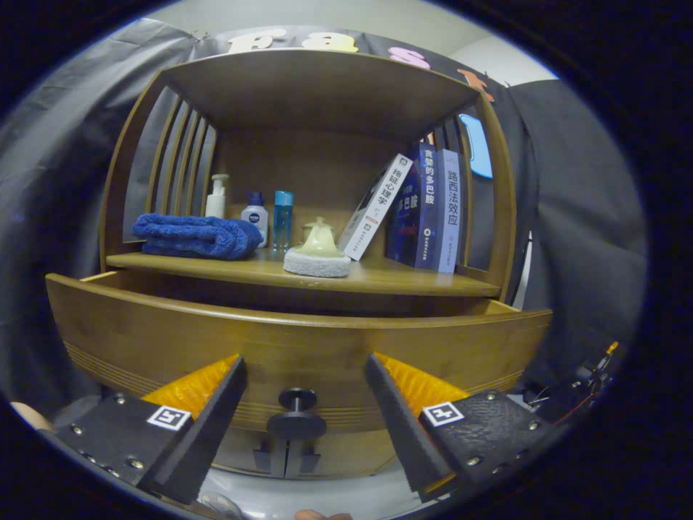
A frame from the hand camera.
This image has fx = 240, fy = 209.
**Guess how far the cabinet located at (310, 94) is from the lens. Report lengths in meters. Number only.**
0.360

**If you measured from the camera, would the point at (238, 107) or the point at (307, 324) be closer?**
point at (307, 324)

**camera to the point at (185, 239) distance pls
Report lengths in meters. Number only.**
0.255

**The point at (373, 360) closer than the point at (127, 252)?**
yes

